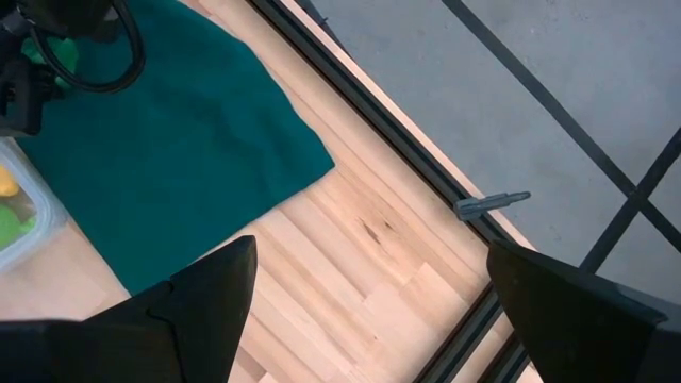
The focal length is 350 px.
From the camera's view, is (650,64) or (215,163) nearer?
(215,163)

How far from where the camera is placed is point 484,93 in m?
1.42

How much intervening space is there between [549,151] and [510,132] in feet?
0.64

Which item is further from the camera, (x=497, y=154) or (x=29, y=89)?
(x=497, y=154)

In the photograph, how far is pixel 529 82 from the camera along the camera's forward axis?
1.47m

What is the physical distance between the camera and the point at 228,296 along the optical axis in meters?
0.08

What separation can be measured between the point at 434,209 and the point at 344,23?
1178 mm

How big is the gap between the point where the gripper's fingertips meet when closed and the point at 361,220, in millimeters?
255

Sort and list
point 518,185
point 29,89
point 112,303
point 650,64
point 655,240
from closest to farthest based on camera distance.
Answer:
point 29,89 < point 112,303 < point 518,185 < point 655,240 < point 650,64

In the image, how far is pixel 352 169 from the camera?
37.0 centimetres

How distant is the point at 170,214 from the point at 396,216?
0.737 ft

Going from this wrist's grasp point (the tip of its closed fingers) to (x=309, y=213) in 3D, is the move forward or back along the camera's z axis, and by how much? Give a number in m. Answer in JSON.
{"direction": "forward", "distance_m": 0.245}

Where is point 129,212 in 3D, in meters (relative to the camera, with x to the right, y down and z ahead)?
(-0.192, 0.017, 0.318)

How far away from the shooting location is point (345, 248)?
35.6cm

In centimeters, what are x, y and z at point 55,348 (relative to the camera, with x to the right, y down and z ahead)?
(-3.0, 1.7, 3.7)

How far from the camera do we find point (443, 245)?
0.38 metres

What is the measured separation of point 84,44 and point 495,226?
1.477ft

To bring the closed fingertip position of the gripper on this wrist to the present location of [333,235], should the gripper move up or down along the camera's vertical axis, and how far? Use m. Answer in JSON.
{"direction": "down", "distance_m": 0.024}

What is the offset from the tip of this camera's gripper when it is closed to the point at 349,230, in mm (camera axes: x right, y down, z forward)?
(2, 19, 251)

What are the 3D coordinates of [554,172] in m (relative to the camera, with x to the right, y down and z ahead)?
(0.903, -0.087, 1.428)

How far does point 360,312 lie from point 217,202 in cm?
17.8

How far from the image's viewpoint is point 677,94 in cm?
162.7

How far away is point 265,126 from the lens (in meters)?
0.35

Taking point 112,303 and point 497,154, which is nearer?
point 112,303

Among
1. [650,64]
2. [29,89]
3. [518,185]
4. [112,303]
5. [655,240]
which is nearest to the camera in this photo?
[29,89]

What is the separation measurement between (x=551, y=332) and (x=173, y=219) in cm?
31.8

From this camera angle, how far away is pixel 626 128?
5.046ft
